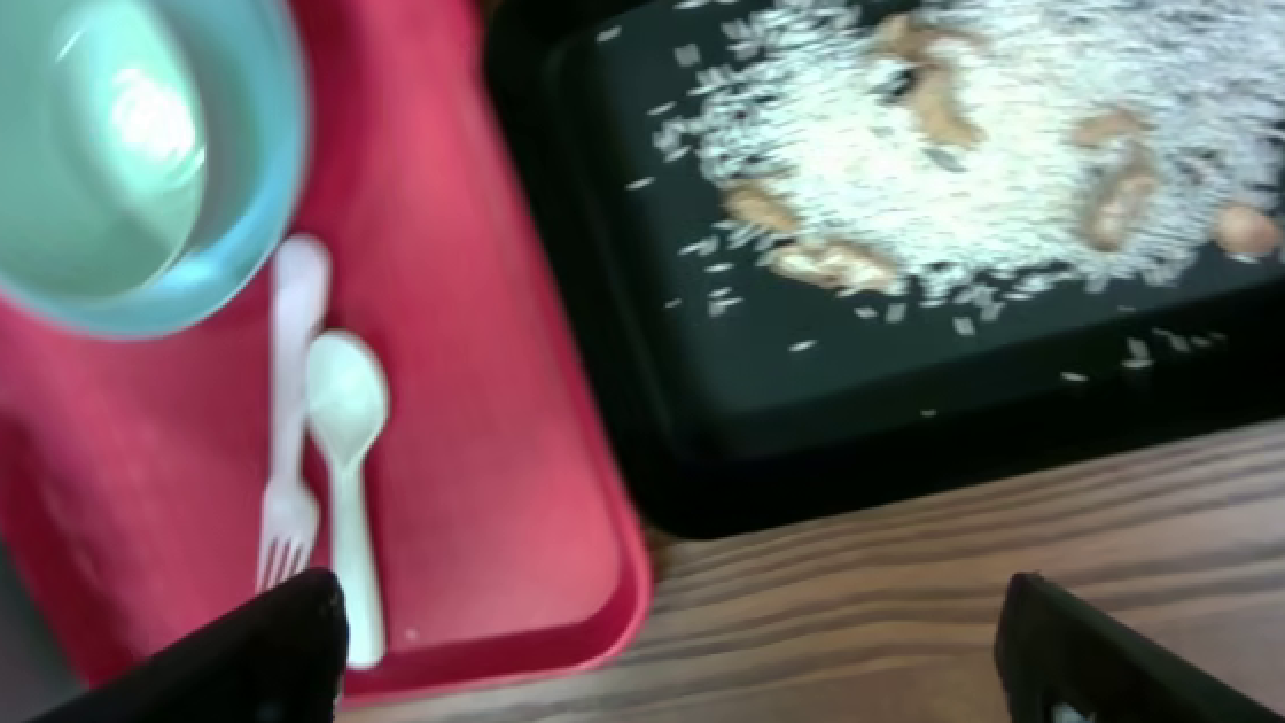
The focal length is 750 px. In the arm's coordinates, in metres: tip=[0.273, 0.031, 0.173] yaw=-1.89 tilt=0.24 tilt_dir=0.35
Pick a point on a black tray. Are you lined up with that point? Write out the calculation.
Black tray: at (772, 437)
Going straight down, the gripper lands at: (746, 311)
Error right in the image ≈ 0.010 m
Error up in the image ≈ -0.047 m
Image right, in the arm's axes = (cos(yaw), sin(yaw)) = (cos(-1.89), sin(-1.89)) = (-0.314, -0.949)
Image up, in the arm's axes = (-sin(yaw), cos(yaw)) = (0.949, -0.314)
Move = error right * image right + error up * image up = 0.010 * (-0.314, -0.949) + (-0.047) * (0.949, -0.314) = (-0.048, 0.005) m
Goal = tip + move = (0.273, 0.031) + (-0.048, 0.005) = (0.225, 0.036) m
Length of the move = sqrt((-0.048)^2 + 0.005^2) = 0.048 m
Lined up (within 0.02 m)? 0.048 >= 0.02, so no
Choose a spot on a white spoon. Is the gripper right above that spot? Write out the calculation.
White spoon: at (347, 395)
Going straight down, the gripper lands at: (746, 311)
Error right in the image ≈ -0.157 m
Error up in the image ≈ -0.039 m
Image right, in the arm's axes = (cos(yaw), sin(yaw)) = (cos(-1.89), sin(-1.89)) = (-0.314, -0.949)
Image up, in the arm's axes = (-sin(yaw), cos(yaw)) = (0.949, -0.314)
Move = error right * image right + error up * image up = -0.157 * (-0.314, -0.949) + (-0.039) * (0.949, -0.314) = (0.012, 0.161) m
Goal = tip + move = (0.273, 0.031) + (0.012, 0.161) = (0.285, 0.192) m
Length of the move = sqrt(0.012^2 + 0.161^2) = 0.161 m
Lined up (within 0.02 m)? 0.161 >= 0.02, so no
